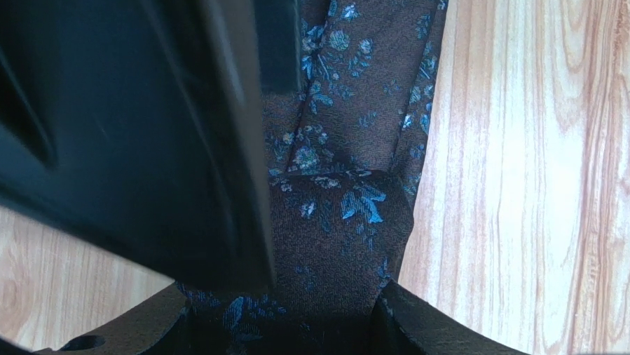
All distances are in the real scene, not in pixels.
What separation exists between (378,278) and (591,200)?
0.10 meters

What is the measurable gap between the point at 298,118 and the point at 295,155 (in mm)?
12

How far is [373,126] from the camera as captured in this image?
149mm

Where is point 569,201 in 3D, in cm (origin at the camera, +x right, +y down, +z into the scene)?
(8.7, 0.8, 15.9)

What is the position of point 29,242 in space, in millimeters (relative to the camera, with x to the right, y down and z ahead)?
(-100, 23, 152)

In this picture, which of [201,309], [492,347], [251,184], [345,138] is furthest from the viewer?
[345,138]

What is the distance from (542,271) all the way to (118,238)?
145 millimetres

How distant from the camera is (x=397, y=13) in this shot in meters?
0.15

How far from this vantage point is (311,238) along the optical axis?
0.10 m

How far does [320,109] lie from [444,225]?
0.06m

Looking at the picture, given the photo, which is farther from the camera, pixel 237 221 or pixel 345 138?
pixel 345 138

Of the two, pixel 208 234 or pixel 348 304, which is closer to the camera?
pixel 208 234

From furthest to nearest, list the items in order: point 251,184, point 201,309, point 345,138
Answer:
point 345,138 → point 201,309 → point 251,184

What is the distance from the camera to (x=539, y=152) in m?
0.16

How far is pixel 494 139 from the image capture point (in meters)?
0.16

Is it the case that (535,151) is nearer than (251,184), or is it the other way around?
(251,184)

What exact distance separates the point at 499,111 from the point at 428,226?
47mm

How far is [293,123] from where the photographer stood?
0.15 m

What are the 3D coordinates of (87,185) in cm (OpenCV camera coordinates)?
(-2.7, 0.1, 5.2)

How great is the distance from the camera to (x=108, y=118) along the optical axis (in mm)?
46

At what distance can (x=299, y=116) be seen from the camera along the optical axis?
5.94 inches

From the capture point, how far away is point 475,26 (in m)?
0.16

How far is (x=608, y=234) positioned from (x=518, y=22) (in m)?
0.08
